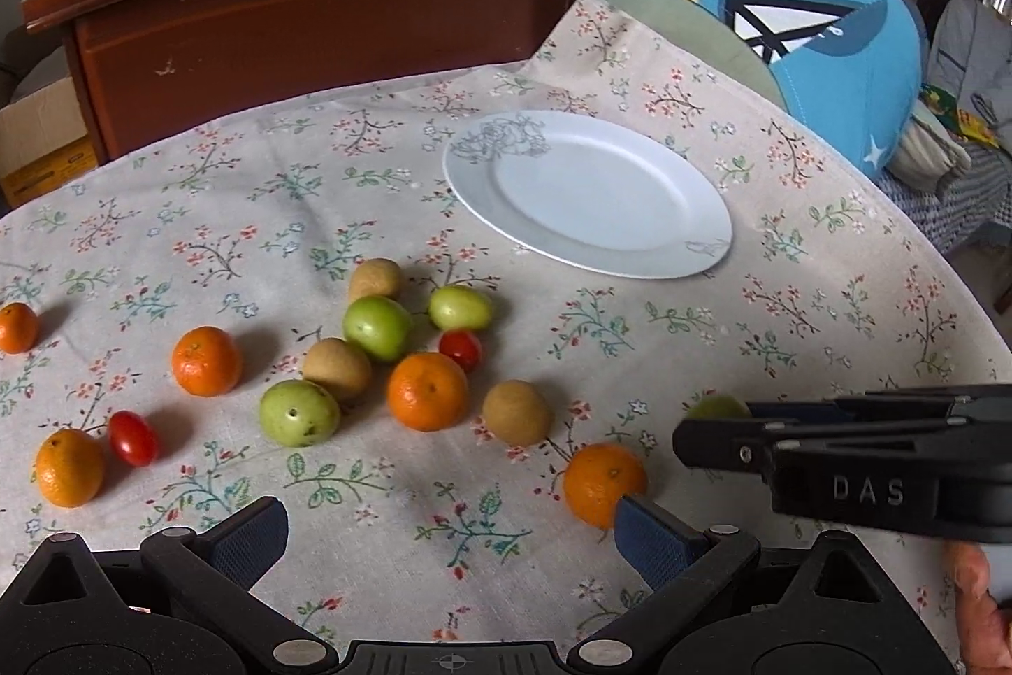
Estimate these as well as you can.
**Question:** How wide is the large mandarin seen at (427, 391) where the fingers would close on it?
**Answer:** 34 mm.

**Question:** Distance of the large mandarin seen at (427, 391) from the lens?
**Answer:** 207 mm.

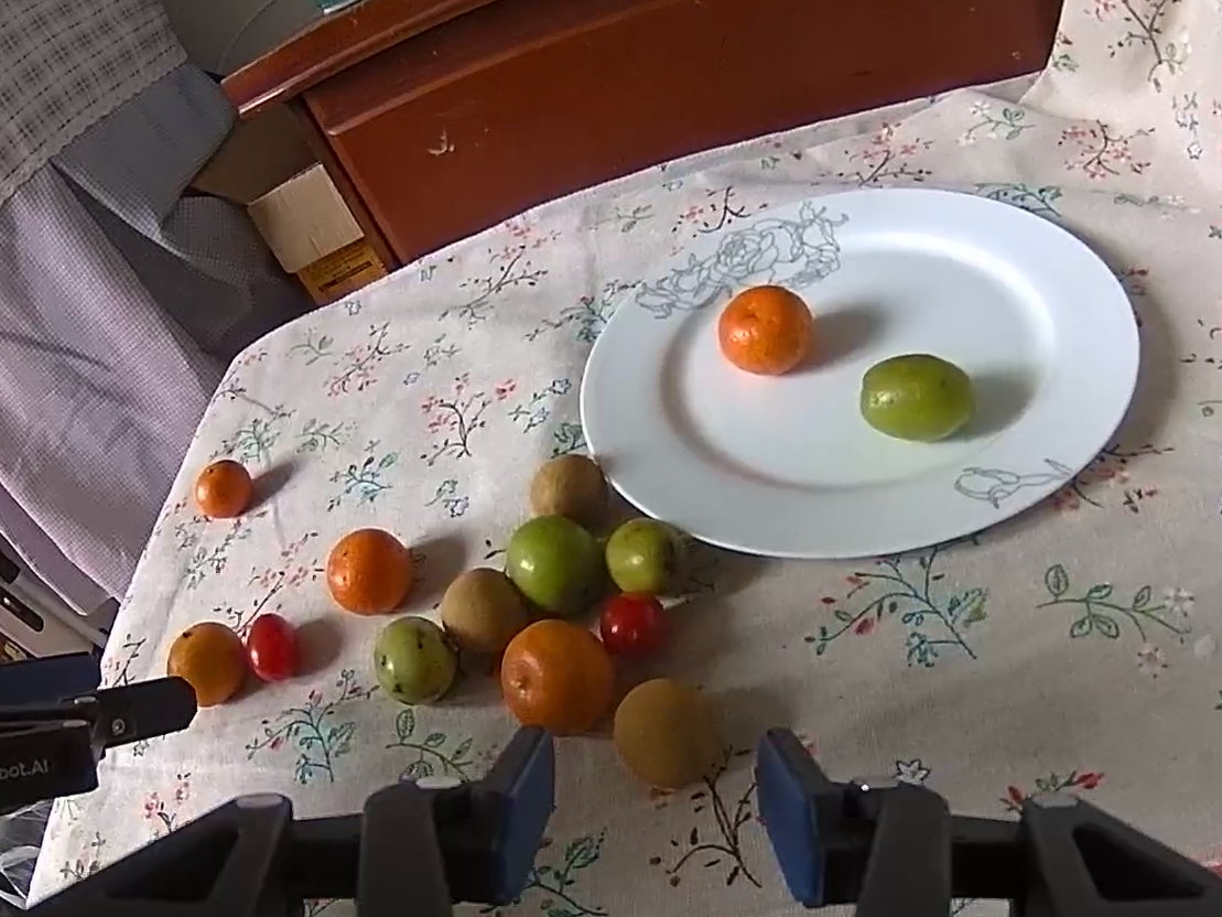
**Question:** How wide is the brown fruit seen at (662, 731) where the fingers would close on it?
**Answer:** 28 mm.

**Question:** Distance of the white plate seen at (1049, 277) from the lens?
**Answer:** 273 mm.

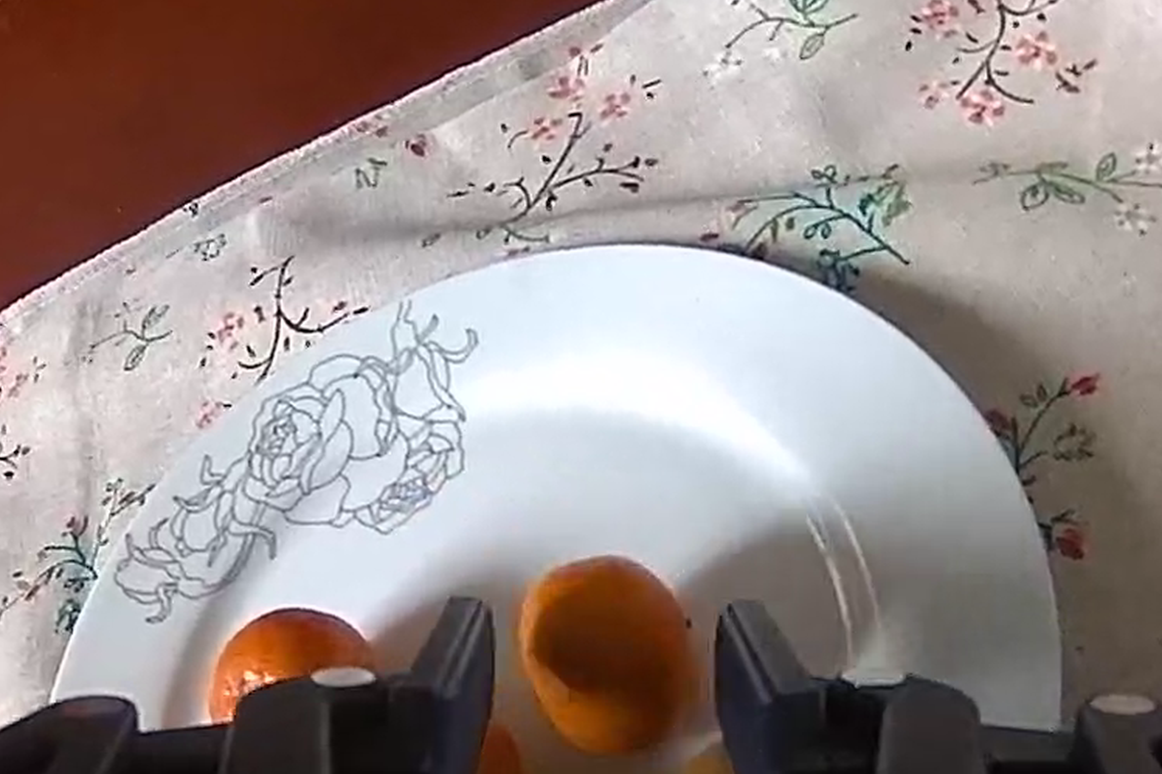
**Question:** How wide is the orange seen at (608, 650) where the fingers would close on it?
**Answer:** 28 mm.

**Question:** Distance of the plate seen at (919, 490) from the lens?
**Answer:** 194 mm.

